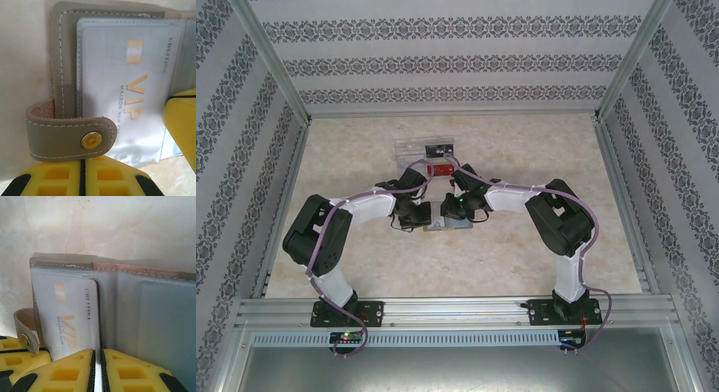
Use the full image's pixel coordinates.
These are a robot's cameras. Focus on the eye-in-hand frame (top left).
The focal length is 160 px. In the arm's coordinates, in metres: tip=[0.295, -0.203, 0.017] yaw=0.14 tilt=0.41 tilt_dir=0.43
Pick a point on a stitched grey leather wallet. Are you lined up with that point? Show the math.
Stitched grey leather wallet: at (64, 61)
Going straight down, the gripper lands at: (79, 152)
Offset right in the picture ~ -0.009 m
Offset up in the picture ~ 0.056 m
Picture right, in the arm's axes = (cos(yaw), sin(yaw)) = (cos(0.14), sin(0.14)) = (0.990, 0.140)
Picture up, in the arm's axes = (-sin(yaw), cos(yaw)) = (-0.140, 0.990)
Move = offset right * picture right + offset up * picture up = -0.009 * (0.990, 0.140) + 0.056 * (-0.140, 0.990) = (-0.017, 0.054) m
New position = tip + move = (0.295, -0.203) + (-0.017, 0.054) = (0.278, -0.149) m
Distance to move = sqrt((-0.017)**2 + 0.054**2) = 0.057 m
Lined up (within 0.02 m)? 0.057 >= 0.02, so no
